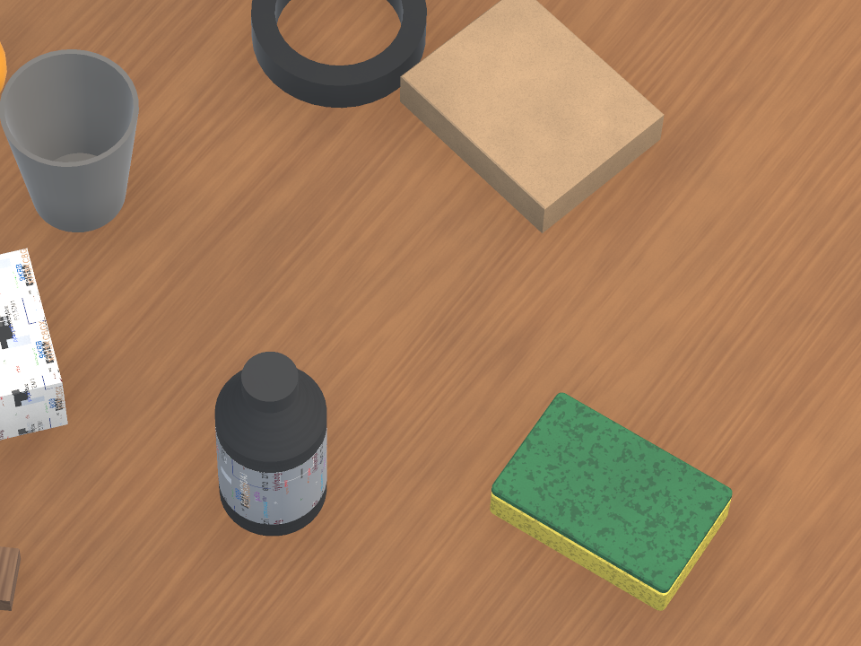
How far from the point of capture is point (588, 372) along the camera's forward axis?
2.042 m

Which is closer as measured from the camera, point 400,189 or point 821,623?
point 821,623

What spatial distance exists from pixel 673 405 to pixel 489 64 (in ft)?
0.775

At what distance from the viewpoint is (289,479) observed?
1929mm

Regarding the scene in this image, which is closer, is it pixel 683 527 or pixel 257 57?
pixel 683 527

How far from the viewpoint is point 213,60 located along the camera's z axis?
2.139 meters

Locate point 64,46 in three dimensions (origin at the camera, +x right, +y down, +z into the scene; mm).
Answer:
(-218, -165, 2141)

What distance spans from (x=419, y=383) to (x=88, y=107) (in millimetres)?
250

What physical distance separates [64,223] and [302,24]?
0.656ft

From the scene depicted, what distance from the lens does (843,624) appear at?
1.969 metres

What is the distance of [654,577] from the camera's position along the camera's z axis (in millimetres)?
1947

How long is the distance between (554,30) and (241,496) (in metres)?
0.361

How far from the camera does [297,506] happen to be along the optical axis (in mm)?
1962

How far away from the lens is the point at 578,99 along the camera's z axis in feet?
6.882

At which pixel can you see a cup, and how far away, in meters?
[72,128], 2.082 meters

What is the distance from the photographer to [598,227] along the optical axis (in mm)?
2089

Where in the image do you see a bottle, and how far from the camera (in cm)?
[272, 446], 190.3 cm

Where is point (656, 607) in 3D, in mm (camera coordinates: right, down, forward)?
(124, 156, 1966)
